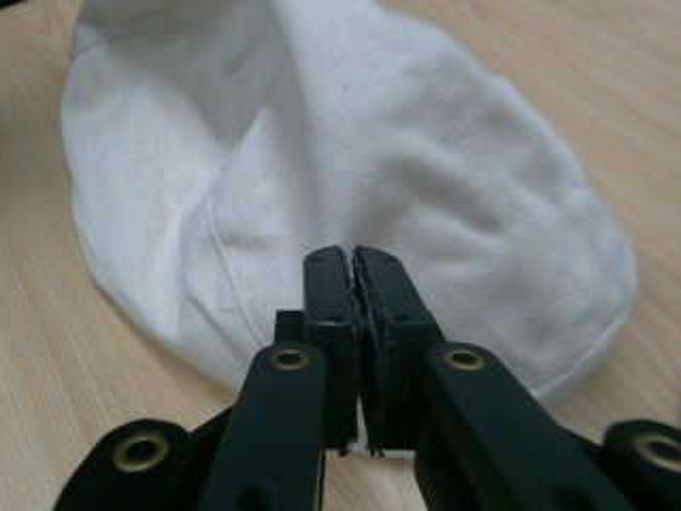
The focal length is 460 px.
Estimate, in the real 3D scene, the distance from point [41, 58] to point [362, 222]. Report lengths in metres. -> 0.307 metres
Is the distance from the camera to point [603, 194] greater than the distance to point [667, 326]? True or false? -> True
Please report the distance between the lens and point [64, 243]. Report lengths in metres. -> 0.204 metres
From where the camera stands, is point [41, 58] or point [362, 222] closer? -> Point [362, 222]
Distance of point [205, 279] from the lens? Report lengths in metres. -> 0.137 metres
